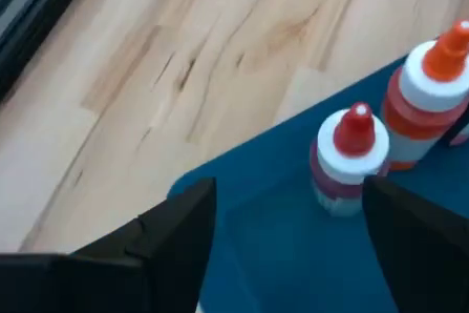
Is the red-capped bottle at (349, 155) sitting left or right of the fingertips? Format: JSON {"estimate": "right"}
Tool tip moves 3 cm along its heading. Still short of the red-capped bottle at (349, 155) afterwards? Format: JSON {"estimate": false}
